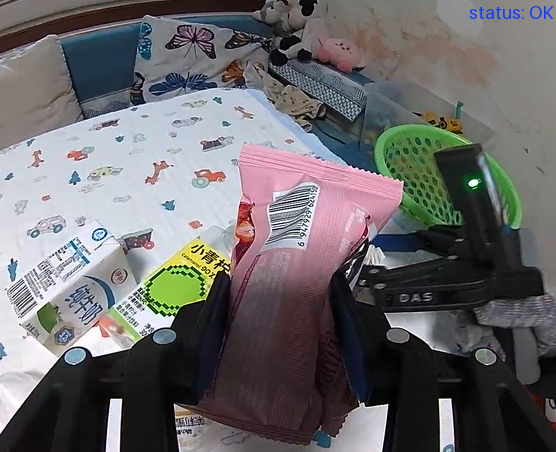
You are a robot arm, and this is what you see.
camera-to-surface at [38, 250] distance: 26 cm
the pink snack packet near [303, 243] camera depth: 12 cm
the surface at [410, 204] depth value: 36 cm
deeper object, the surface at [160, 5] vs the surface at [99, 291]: the surface at [160, 5]
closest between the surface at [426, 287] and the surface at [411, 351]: the surface at [411, 351]
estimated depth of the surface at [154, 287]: 22 cm
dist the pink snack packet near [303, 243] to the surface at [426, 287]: 11 cm
